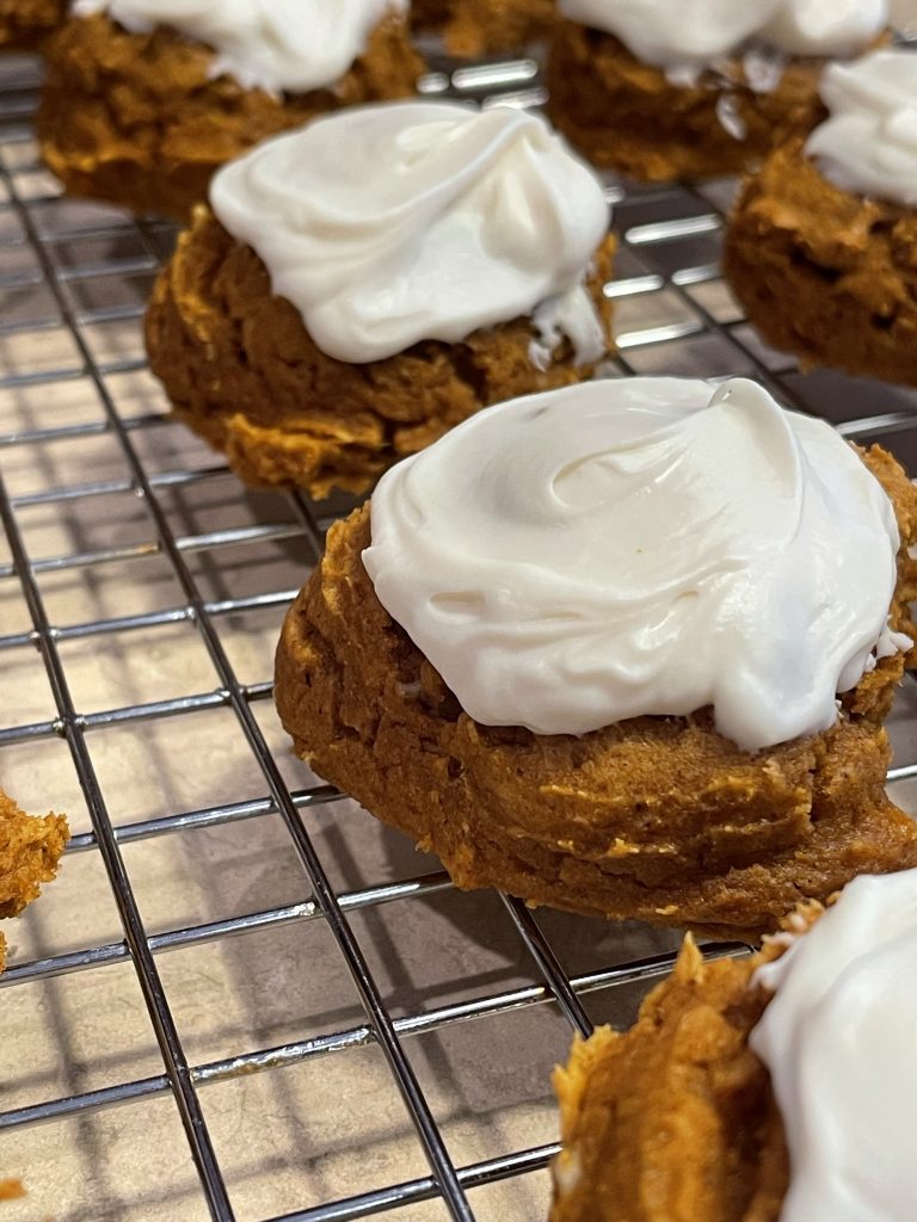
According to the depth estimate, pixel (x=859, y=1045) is 19.7 cm from the camera.
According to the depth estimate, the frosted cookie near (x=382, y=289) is 28.0 cm from the camera.
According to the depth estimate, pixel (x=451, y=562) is 23.5 cm from the camera.
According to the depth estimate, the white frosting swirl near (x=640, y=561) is 23.2 cm from the camera.
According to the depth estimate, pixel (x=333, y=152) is 29.2 cm from the camera.
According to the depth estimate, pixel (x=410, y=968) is 25.3 cm from the camera.
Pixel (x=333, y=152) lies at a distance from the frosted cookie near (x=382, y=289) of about 2.2 cm.
